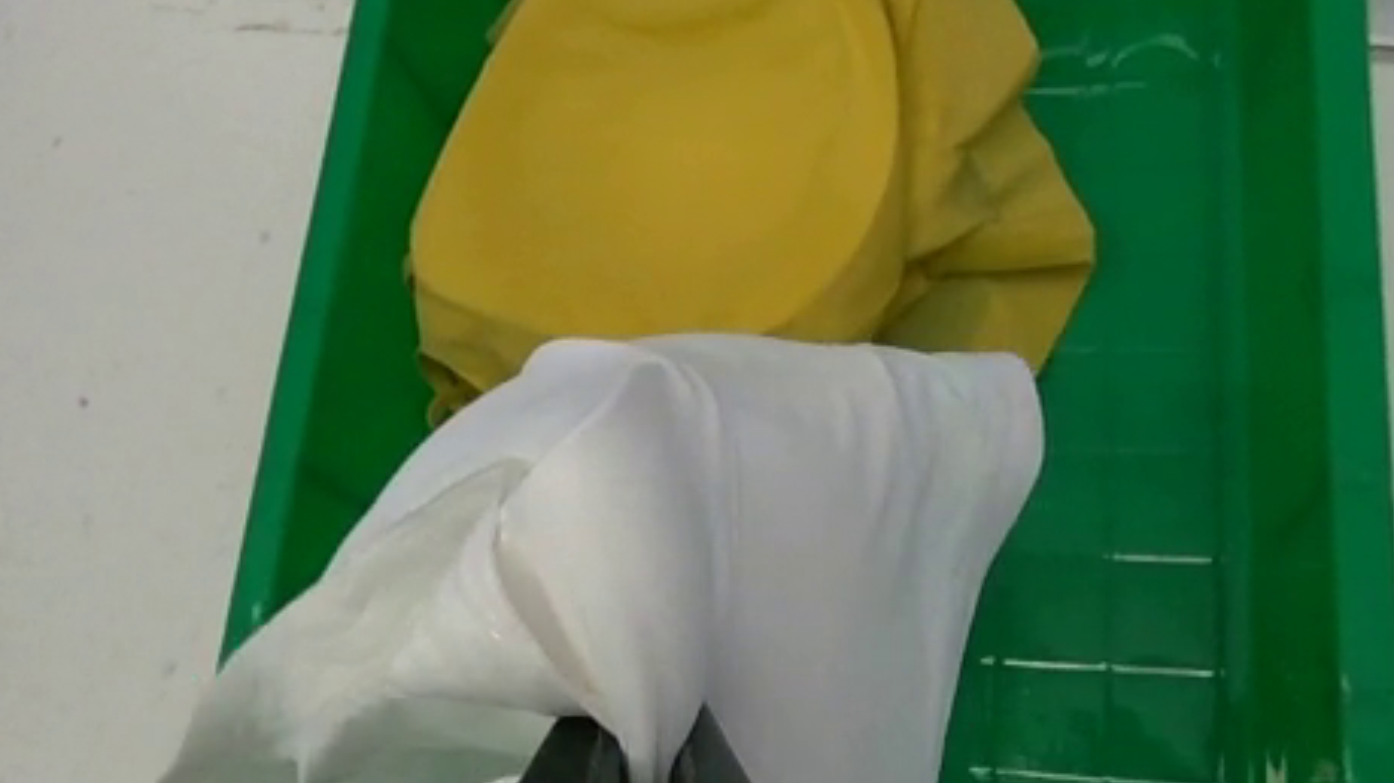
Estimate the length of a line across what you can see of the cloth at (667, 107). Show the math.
True size ~ 15.0 cm
Opposite edges: (457, 125), (1032, 78)
Apparent size = sqrt((1032 - 457)**2 + (125 - 78)**2) = 577 px
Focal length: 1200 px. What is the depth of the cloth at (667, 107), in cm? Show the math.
Distance = focal length * true size / apparent size = 1200 * 15.0 / 577 = 31.2 cm
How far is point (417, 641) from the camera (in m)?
0.139
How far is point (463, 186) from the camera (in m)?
0.317
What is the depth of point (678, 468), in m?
0.138
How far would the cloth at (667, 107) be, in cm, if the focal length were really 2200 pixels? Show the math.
Distance = focal length * true size / apparent size = 2200 * 15.0 / 577 = 57.2 cm
